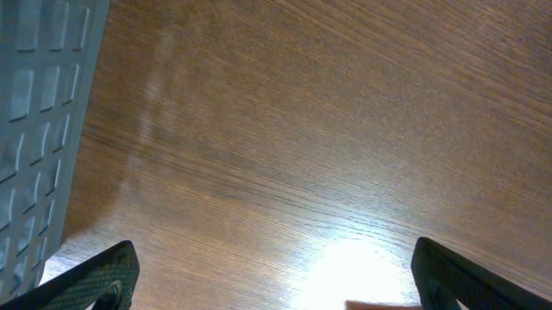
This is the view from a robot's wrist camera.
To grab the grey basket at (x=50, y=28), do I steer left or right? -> Left.
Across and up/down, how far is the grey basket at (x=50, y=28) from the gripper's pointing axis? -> Left: 11.8 centimetres, then up: 6.8 centimetres.
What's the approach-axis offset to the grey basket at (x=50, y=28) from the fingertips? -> 8.8 centimetres.
